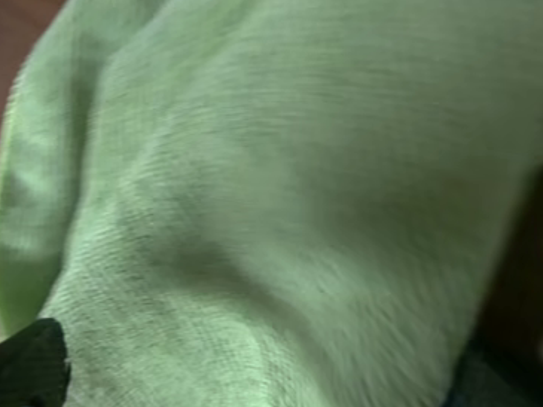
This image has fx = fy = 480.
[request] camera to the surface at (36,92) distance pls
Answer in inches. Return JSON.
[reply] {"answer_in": 5.7}
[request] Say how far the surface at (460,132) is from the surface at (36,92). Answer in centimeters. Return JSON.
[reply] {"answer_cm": 12.5}
